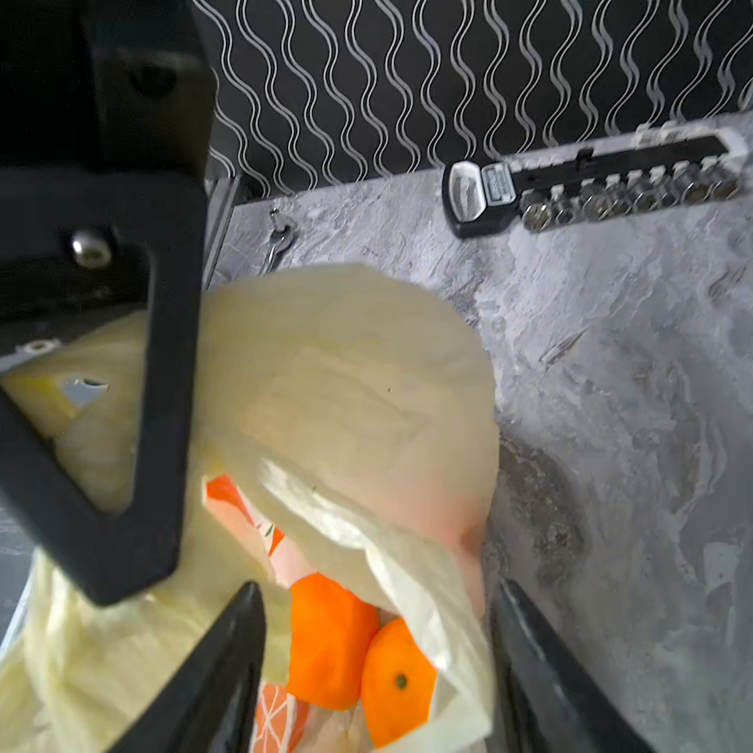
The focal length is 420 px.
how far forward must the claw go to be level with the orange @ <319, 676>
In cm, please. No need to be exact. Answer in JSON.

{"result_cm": 9}

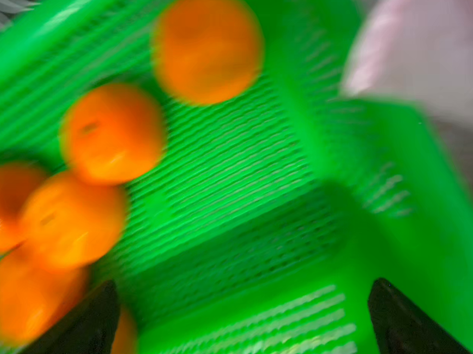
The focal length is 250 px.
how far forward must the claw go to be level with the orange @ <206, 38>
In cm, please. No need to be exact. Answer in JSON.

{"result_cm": 11}

